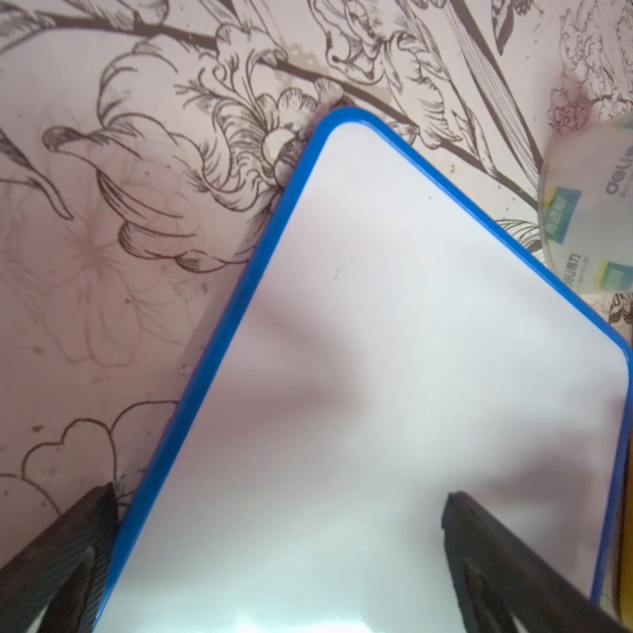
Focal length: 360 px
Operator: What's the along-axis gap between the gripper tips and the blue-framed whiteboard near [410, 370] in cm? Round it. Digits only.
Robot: 6
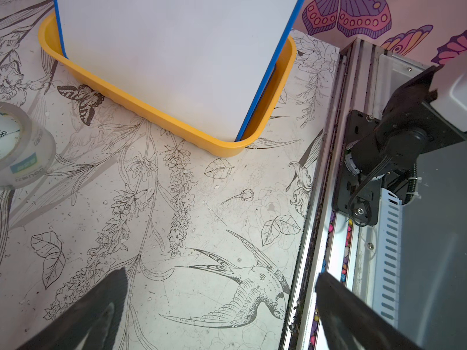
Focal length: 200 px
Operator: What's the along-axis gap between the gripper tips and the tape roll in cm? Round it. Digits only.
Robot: 21
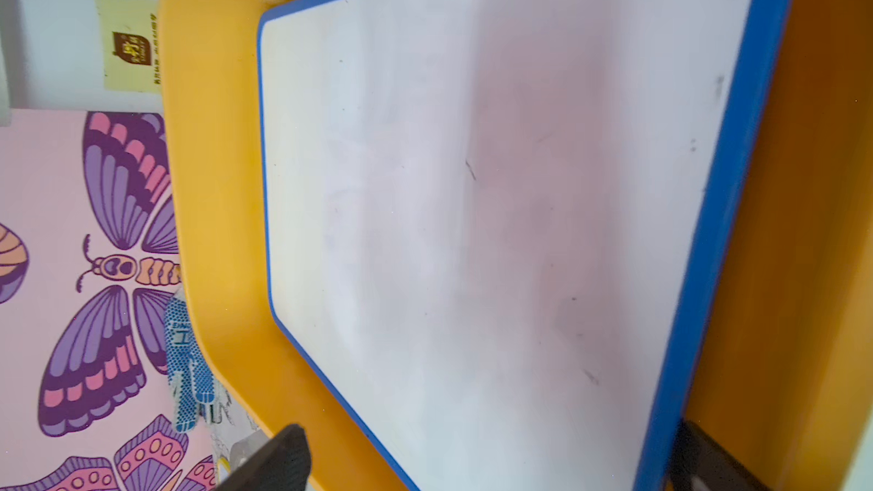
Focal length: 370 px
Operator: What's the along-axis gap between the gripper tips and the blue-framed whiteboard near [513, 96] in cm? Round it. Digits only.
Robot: 6
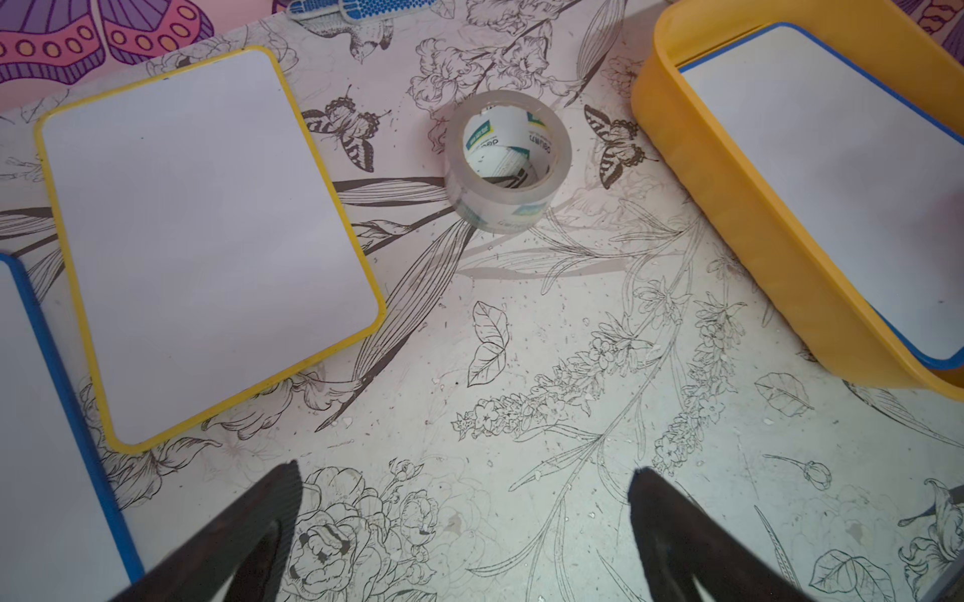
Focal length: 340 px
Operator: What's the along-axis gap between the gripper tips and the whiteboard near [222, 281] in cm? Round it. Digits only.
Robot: 19
